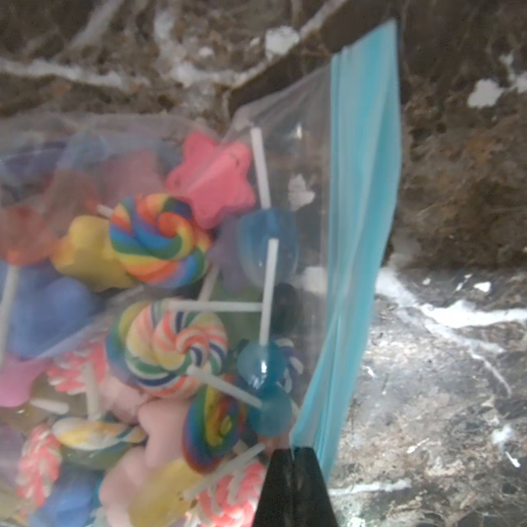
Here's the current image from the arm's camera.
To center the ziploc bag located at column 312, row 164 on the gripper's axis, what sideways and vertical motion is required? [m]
0.01 m to the right, 0.07 m up.
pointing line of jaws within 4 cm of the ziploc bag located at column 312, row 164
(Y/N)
N.
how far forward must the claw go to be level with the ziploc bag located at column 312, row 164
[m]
0.04 m.
